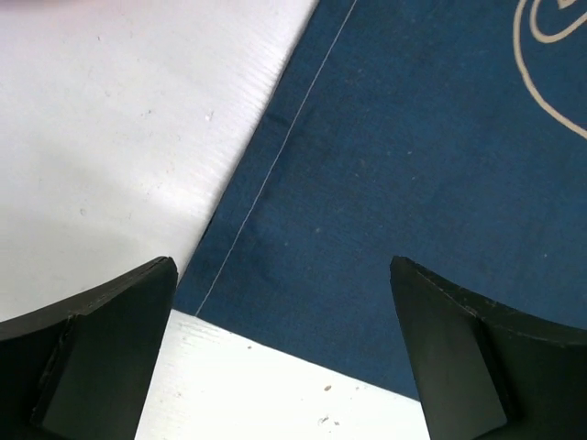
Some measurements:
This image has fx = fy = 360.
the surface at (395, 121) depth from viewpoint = 23.7 centimetres
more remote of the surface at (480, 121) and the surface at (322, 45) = the surface at (480, 121)
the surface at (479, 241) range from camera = 27.2 centimetres
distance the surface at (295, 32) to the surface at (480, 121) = 14.3 centimetres
